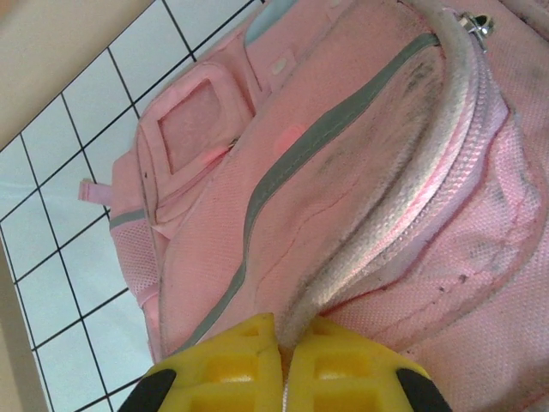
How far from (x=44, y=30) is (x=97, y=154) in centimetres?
15.5

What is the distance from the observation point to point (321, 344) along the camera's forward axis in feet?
0.241

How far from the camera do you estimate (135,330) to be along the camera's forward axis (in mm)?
398

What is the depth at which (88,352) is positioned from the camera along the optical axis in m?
0.424

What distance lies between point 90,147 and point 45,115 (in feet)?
0.363

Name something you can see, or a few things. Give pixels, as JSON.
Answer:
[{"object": "grey strip", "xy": [283, 172]}]

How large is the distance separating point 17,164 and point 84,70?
0.181 m

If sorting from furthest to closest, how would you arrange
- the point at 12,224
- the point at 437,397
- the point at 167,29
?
the point at 12,224 → the point at 167,29 → the point at 437,397

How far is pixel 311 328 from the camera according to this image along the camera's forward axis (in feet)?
0.269

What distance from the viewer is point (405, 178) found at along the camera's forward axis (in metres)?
0.069

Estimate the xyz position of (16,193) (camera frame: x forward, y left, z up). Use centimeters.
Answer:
(50.2, 38.3, 2.2)

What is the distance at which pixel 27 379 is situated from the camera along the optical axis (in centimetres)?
46.6

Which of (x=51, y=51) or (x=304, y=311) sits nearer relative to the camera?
(x=304, y=311)

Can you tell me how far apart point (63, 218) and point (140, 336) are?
20.0 centimetres

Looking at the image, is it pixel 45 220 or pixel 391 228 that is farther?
pixel 45 220

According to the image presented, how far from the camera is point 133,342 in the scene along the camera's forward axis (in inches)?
15.70

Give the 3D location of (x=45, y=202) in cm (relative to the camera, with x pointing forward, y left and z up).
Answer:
(47.5, 32.1, 0.7)

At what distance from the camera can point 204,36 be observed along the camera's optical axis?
38.9 centimetres
